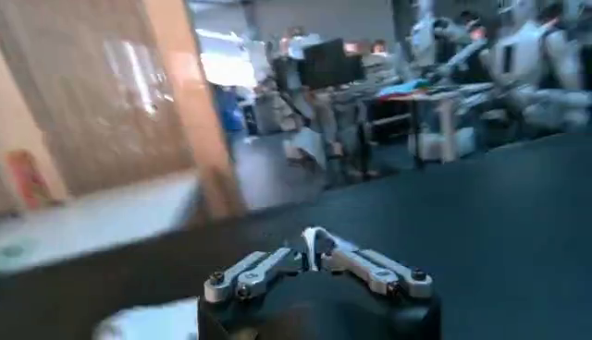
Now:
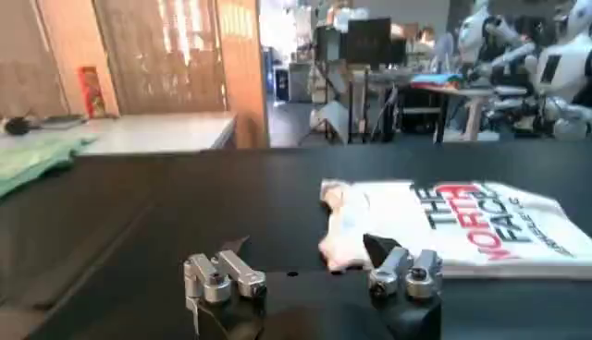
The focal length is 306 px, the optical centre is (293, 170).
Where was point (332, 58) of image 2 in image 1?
[294, 86]
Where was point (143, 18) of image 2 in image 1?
[80, 85]
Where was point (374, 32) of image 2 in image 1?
[329, 54]
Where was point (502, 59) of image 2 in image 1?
[458, 57]
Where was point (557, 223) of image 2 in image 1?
out of view
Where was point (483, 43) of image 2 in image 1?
[436, 46]
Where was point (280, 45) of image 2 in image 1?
[241, 83]
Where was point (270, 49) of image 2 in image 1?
[232, 87]
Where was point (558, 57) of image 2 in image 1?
[511, 47]
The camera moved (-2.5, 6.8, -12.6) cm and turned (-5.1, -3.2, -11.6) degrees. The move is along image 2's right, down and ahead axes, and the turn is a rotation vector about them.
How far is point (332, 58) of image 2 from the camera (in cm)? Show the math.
Same point in image 1: (294, 86)
Lens distortion: small
With the camera's turn undone = (294, 86) rotated by (5.1, 3.2, 11.6) degrees = (332, 59)
Parallax in y = 59 - 58 = 1 px, too small to triangulate
Depth by eye ≈ 322.0 cm
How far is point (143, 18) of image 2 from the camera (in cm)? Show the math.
Same point in image 1: (80, 85)
Lens distortion: small
With the camera's turn undone = (80, 85) rotated by (5.1, 3.2, 11.6) degrees = (121, 19)
Parallax in x = 121 - 143 = -22 px
Pixels from centre = 121 - 293 = -172 px
Depth = (focal length × move right - pixels from centre × move ahead) / parallax = (306 × (-2.5) - (-172) × (-12.6)) / (-22) = (-765 - 2167.2) / (-22) = -2932.2 / (-22) = 133.3 cm
